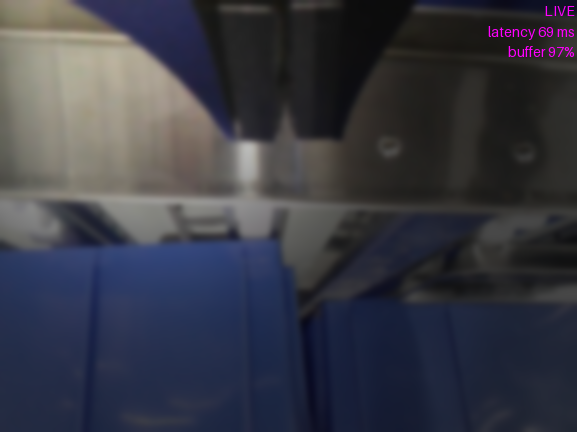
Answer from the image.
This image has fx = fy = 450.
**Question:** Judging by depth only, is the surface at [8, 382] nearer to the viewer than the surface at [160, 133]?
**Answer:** no

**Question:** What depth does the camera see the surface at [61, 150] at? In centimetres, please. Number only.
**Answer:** 19.1

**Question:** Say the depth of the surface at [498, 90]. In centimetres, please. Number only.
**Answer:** 20.6

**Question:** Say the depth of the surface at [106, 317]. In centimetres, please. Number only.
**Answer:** 29.6

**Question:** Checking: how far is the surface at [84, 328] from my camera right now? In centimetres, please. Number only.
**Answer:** 29.2

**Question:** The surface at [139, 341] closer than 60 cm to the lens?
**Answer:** yes

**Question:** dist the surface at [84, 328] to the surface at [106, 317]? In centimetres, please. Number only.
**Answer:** 1.4

